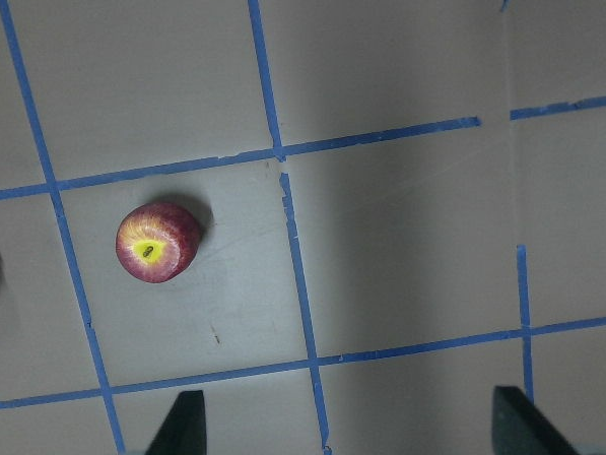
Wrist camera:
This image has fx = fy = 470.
How distant is the red apple seen at 157,241 from point 446,6? Answer: 13.9 in
Depth reading at the red apple seen at 157,241? Answer: 17.3 in
If I drew a straight line from point 408,16 to point 85,95, how long would it be? Answer: 12.9 in
Say the depth of point 402,343. Answer: 20.7 in
